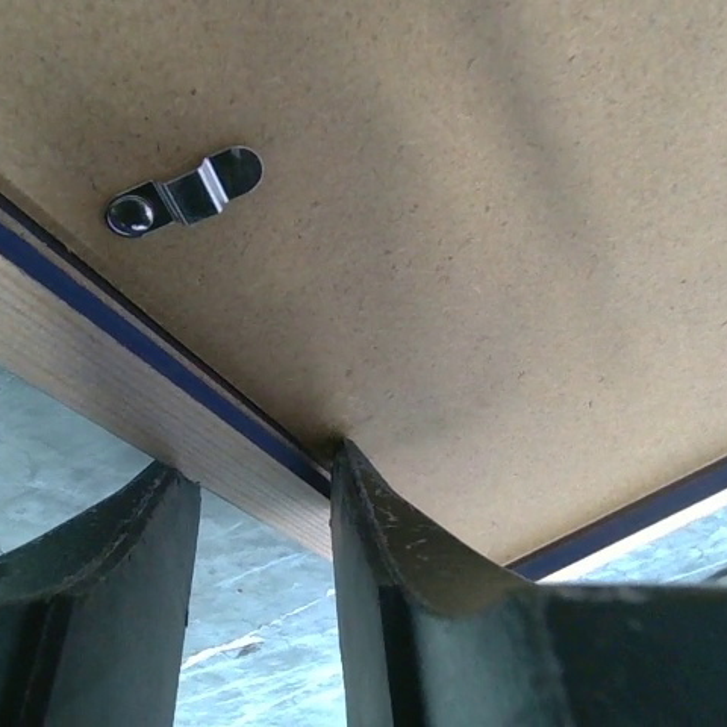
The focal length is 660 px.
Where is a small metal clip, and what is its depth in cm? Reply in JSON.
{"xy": [182, 200], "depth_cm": 10.5}
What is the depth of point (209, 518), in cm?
9.3
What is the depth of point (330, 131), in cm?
10.4
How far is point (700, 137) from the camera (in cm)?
12.4
